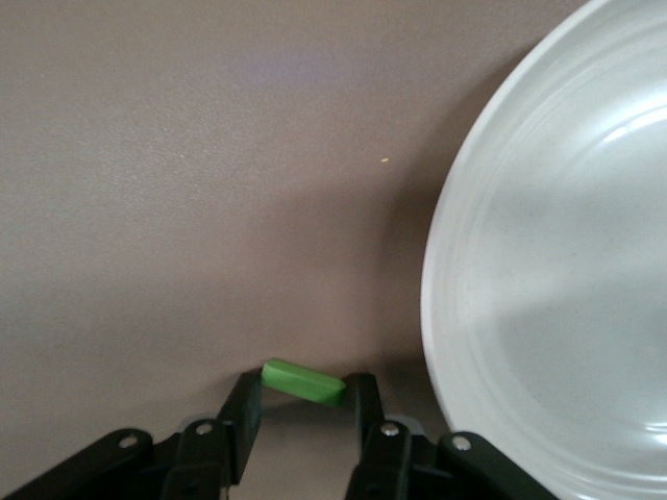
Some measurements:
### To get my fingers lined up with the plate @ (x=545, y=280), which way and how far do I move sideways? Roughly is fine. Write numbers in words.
Eight centimetres to the right

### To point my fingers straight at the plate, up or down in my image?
Up

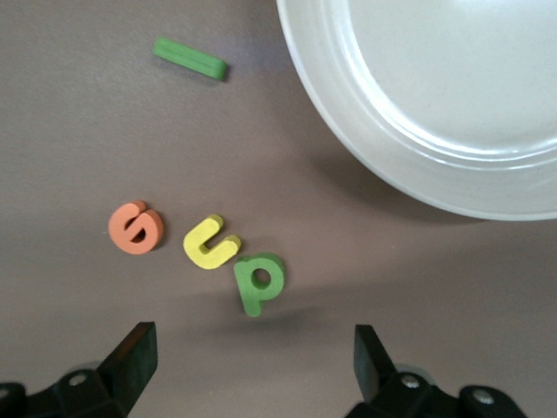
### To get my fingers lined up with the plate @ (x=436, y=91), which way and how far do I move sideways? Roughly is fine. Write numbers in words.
Eight centimetres to the right

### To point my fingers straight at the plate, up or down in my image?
Up

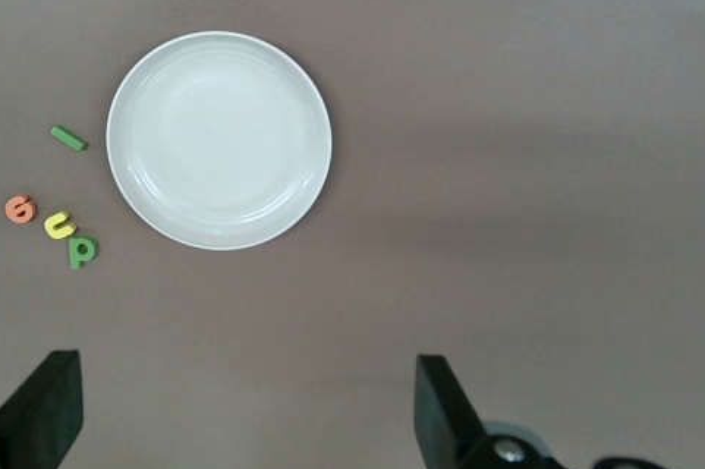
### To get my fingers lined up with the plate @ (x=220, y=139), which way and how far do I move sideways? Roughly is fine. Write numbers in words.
Five centimetres to the left

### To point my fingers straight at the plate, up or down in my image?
Up

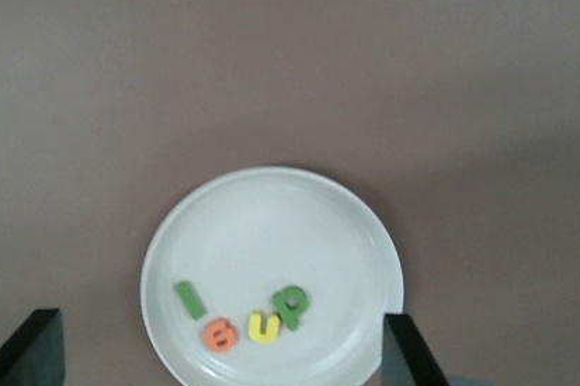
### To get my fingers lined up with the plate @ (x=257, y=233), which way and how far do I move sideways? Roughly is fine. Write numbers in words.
One centimetre to the right

